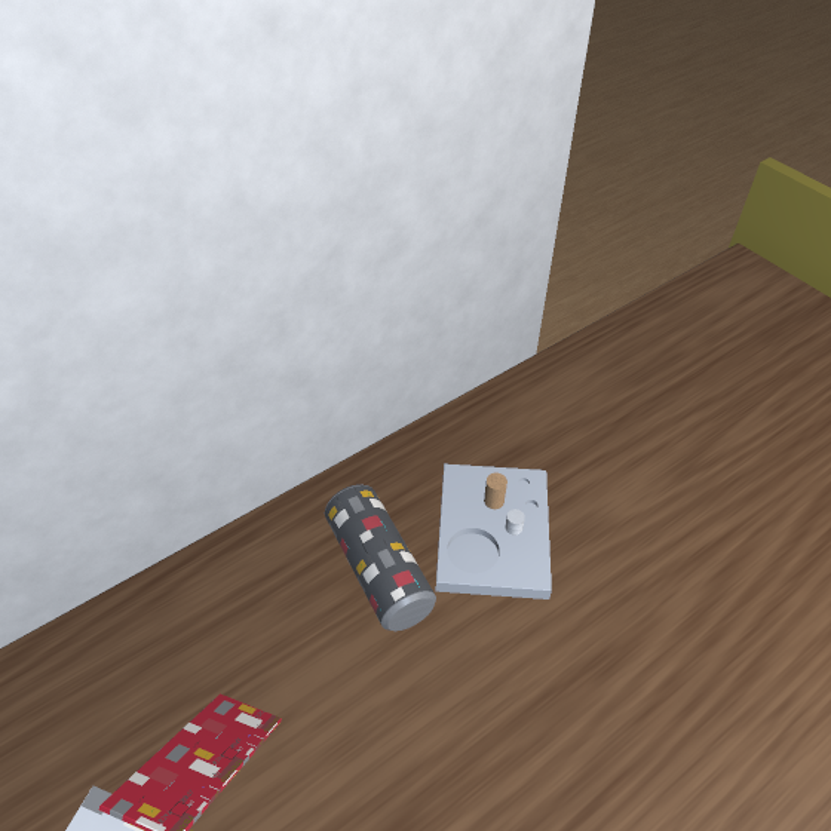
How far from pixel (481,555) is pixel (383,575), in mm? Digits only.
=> 110
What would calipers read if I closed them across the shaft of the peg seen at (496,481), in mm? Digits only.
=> 20
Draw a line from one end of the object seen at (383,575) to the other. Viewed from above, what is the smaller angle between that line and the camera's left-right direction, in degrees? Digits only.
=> 63
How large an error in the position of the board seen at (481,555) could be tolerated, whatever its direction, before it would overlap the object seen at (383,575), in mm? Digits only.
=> 12
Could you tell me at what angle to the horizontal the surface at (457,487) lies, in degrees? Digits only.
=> 0
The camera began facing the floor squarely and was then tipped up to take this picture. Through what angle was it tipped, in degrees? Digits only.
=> 42
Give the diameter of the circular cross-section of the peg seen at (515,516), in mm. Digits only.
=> 17
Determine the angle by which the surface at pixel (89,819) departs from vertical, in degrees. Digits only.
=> 90
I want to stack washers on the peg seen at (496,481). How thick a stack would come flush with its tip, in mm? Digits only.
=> 33
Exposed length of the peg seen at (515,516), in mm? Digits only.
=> 19
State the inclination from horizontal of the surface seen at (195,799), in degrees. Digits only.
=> 39
